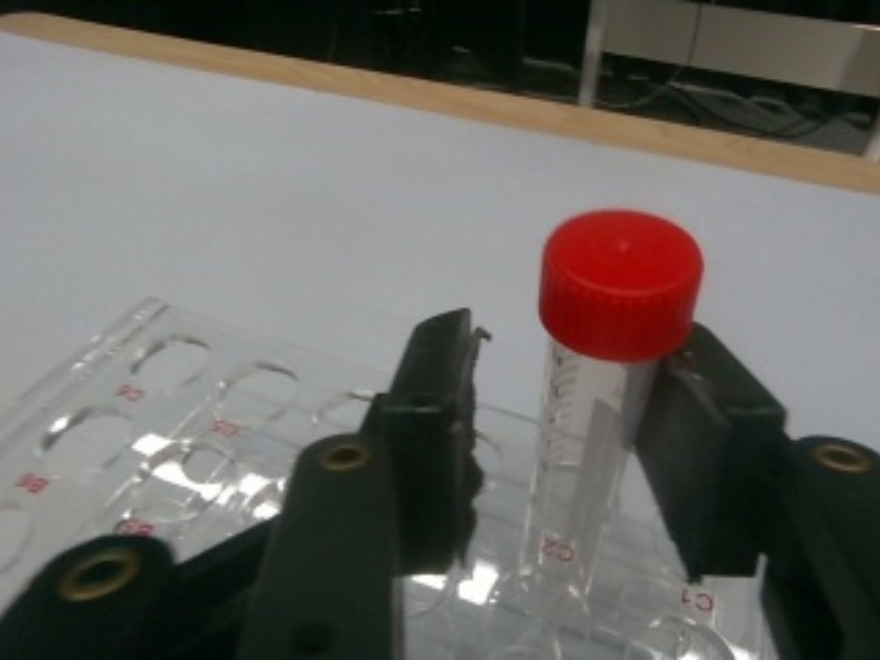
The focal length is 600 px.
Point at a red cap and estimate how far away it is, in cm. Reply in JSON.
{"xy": [620, 257], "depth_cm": 6.5}
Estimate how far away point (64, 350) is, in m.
0.23
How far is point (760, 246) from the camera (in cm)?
30.1
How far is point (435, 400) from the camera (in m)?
0.08
